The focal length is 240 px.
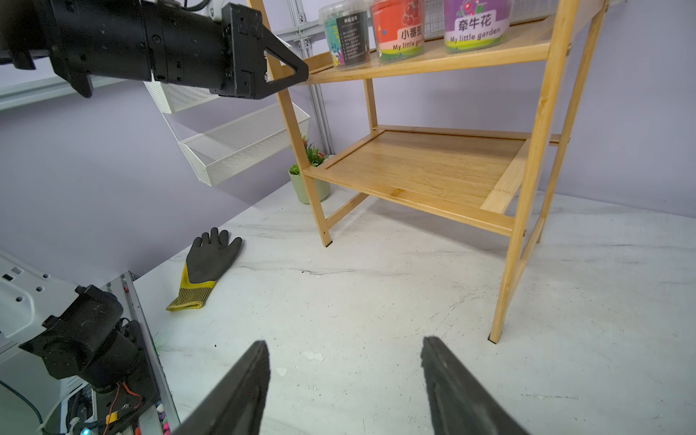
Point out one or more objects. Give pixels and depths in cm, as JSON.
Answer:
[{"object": "marble tabletop", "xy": [376, 301], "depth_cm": 40.9}]

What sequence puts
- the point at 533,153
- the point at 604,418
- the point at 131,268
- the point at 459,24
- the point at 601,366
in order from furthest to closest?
the point at 131,268 → the point at 601,366 → the point at 604,418 → the point at 459,24 → the point at 533,153

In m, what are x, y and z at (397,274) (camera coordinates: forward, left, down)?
(0.445, -0.097, 0.106)

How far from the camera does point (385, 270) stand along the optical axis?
0.459 m

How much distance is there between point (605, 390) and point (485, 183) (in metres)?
0.243

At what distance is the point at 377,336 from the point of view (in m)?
0.363

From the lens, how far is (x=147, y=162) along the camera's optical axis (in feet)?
1.986

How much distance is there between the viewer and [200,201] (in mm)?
714

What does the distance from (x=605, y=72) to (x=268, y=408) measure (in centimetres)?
71.9

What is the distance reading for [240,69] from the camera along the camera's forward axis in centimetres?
21.4

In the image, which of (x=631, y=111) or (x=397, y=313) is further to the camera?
(x=631, y=111)

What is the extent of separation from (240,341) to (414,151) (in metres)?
0.418

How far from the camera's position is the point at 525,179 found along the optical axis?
20.0 centimetres

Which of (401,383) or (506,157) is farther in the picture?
(506,157)

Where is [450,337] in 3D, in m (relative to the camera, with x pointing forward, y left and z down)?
(0.340, -0.149, 0.163)

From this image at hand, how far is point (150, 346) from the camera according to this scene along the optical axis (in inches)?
17.10

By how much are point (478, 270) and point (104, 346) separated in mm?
588

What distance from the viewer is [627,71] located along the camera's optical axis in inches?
15.61
